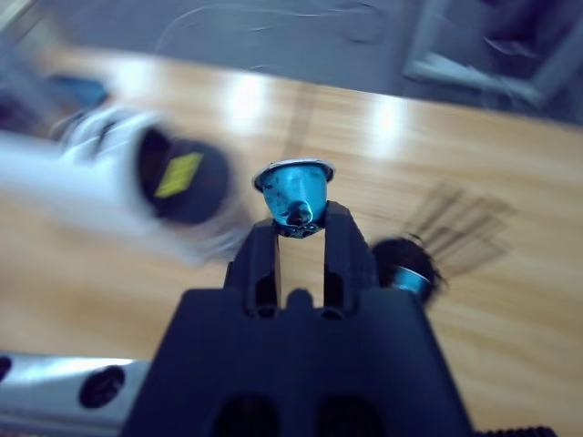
3D dist the surface at (35, 38) to the surface at (52, 32) (centimetres): 13.3
3D dist the surface at (527, 124) to the surface at (385, 88) (centimetres): 128.9
3D dist the surface at (54, 69) to the surface at (570, 107) (centimetres): 240.9
depth order the surface at (247, 192) vs the surface at (35, 38) - farther: surface at (35, 38)
the surface at (385, 88) behind the surface at (527, 124) (depth) (centimetres): 111.1
